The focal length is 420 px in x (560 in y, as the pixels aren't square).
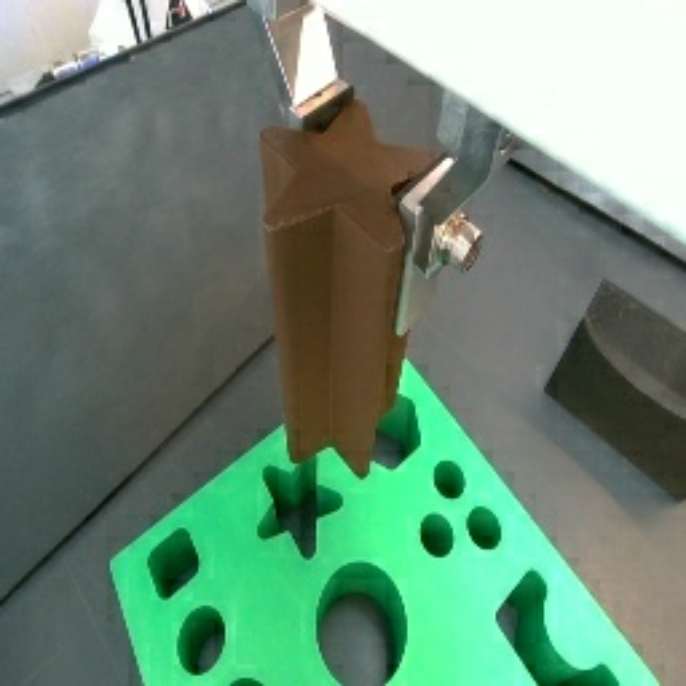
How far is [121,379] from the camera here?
1.071ft

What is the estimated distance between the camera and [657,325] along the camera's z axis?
383mm

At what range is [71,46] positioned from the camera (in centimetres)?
71.7

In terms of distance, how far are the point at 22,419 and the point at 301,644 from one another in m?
0.224

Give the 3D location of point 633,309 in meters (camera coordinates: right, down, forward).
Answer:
(0.282, -0.026, 0.391)

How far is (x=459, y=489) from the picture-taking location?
0.970 ft

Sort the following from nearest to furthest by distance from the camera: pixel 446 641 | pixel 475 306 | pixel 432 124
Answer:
pixel 446 641, pixel 475 306, pixel 432 124

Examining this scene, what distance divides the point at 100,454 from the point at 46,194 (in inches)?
5.82

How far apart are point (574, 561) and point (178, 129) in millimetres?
405

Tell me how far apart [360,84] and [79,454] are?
37.8 cm

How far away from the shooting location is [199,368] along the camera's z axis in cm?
36.0

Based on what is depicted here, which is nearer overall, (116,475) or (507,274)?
(116,475)

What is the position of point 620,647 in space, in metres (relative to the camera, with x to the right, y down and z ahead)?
(0.164, 0.130, 0.239)

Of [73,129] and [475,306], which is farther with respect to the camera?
[475,306]

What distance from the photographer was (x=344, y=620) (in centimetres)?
28.6

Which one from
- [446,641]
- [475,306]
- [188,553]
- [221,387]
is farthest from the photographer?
[475,306]

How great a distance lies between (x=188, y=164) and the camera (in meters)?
0.354

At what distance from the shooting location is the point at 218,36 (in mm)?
366

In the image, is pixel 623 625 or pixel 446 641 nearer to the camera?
pixel 446 641

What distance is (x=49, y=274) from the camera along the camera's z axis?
11.79 inches

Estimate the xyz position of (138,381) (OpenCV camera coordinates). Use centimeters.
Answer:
(-15.7, 2.1, 33.3)

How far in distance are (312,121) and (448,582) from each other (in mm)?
215

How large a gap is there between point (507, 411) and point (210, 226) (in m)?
0.290
